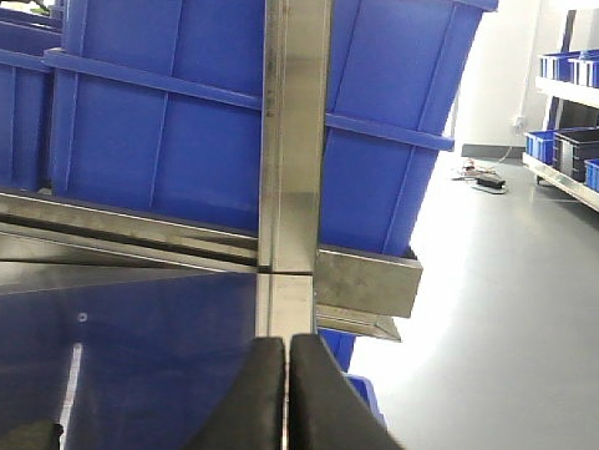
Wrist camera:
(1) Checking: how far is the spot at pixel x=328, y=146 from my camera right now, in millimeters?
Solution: 711 mm
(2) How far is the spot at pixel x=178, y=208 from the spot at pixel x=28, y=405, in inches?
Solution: 14.2 in
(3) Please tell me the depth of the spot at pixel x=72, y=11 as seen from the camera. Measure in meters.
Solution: 0.665 m
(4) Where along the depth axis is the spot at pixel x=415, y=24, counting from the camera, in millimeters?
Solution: 673 mm
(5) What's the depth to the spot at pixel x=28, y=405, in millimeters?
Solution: 409 mm
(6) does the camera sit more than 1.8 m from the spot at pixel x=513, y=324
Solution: Yes
